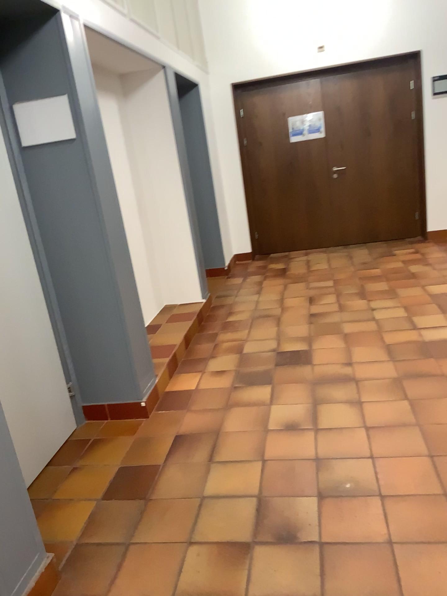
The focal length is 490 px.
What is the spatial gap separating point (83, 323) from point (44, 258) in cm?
42

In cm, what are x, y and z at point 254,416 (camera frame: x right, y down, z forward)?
(17, 69, 271)

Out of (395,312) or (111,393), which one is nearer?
(111,393)

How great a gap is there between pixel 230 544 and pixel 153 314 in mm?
2827

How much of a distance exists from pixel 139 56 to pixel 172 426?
2602 millimetres

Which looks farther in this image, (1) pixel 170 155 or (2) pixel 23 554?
(1) pixel 170 155

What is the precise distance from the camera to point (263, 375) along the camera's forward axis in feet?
10.5

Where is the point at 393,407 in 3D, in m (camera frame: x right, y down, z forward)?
(0.90, 0.61, 2.58)

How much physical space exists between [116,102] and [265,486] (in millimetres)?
3399

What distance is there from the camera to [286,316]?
417cm

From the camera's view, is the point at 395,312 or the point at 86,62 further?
the point at 395,312

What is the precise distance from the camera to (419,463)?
214 centimetres

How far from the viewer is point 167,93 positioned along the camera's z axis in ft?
13.6

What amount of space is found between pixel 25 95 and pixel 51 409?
5.34 ft

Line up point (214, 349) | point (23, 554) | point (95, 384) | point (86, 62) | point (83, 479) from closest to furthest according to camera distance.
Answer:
point (23, 554)
point (83, 479)
point (86, 62)
point (95, 384)
point (214, 349)

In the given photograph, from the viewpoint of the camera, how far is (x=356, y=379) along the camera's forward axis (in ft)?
9.64

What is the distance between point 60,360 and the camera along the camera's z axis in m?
2.74

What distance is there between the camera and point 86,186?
8.39 ft

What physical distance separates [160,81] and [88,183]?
1.96 metres

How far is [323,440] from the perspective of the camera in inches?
94.4

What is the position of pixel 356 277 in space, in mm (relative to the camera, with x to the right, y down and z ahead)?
(1341, -144, 4934)

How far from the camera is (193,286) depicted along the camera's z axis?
15.2 feet

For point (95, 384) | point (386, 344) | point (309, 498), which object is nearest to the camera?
point (309, 498)
